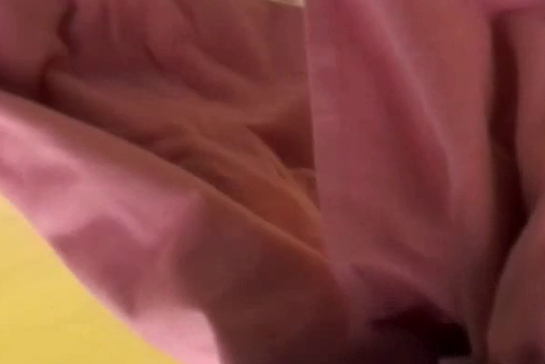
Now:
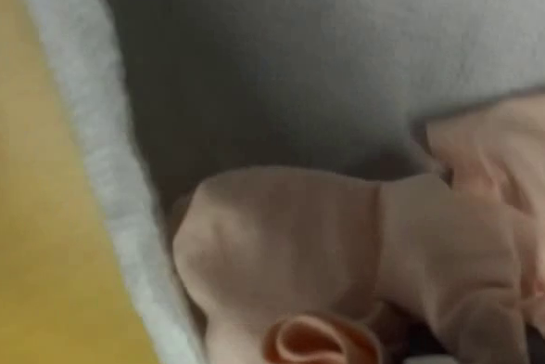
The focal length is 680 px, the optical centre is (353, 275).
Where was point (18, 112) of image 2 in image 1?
out of view
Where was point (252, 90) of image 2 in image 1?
out of view
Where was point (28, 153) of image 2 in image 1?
out of view
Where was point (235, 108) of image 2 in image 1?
out of view
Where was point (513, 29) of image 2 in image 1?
out of view
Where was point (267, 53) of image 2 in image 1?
out of view
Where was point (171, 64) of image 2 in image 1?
out of view
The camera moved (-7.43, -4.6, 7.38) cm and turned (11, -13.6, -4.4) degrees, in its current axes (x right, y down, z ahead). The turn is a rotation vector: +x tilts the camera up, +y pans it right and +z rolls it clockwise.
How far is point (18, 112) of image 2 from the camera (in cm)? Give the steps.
Same point in image 1: out of view, so can't triangulate
Depth ≈ 28.0 cm
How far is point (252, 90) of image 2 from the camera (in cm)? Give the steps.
Same point in image 1: out of view, so can't triangulate
Depth ≈ 26.5 cm
